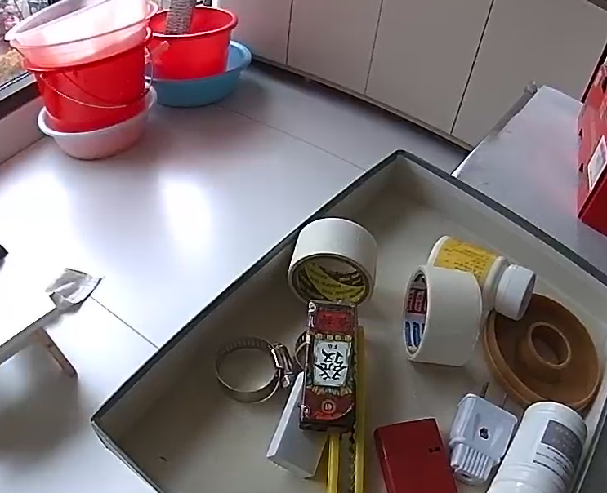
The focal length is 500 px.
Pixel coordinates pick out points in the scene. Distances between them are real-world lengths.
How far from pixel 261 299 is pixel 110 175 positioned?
1.077m

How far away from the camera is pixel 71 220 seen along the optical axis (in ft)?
3.597

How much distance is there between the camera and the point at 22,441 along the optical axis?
716 millimetres

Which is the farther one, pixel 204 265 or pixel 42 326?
pixel 204 265

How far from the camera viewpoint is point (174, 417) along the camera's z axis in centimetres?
23.3

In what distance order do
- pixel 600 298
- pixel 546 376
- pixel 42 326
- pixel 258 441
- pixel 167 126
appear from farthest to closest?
pixel 167 126
pixel 42 326
pixel 600 298
pixel 546 376
pixel 258 441

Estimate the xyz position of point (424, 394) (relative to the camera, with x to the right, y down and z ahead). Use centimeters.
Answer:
(6.7, 7.8, 25.9)

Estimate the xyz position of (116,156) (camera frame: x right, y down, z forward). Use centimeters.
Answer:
(-49.0, -26.3, 127.9)

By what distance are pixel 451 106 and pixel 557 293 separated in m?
1.101

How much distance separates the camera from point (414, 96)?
1378mm

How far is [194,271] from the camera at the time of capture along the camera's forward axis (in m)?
1.019

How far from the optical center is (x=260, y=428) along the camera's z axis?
235 millimetres

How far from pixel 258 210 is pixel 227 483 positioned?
97.3 cm

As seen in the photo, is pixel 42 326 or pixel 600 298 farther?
pixel 42 326

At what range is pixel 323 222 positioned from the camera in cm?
28.0

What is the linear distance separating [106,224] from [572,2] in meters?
1.190

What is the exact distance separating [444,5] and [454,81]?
0.706ft

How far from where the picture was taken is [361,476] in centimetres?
21.2

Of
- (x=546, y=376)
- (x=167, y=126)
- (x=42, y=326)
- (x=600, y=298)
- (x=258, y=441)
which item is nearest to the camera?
(x=258, y=441)

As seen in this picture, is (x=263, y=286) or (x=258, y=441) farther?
(x=263, y=286)

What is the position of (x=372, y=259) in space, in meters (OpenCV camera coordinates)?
(0.038, 0.007, 0.273)

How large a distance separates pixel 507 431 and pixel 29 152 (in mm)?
1431

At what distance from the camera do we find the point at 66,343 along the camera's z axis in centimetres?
86.5
